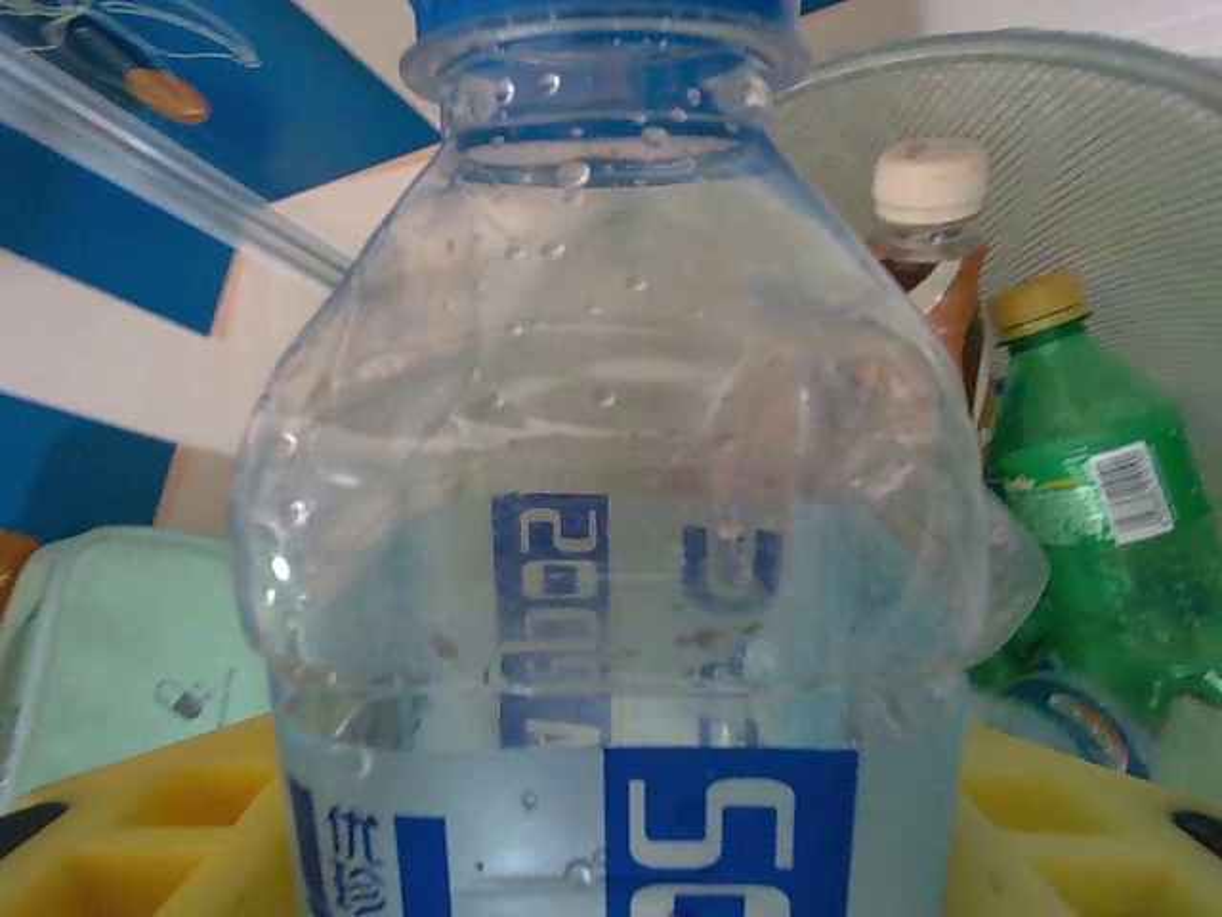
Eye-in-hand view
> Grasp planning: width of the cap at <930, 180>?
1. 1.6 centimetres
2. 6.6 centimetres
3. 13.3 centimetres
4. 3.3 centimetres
4
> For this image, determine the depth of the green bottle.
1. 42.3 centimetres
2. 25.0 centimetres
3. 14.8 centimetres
2
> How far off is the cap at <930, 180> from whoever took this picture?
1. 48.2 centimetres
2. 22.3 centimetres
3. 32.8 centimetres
2
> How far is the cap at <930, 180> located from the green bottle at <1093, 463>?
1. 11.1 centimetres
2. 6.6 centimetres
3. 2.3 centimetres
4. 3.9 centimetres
1
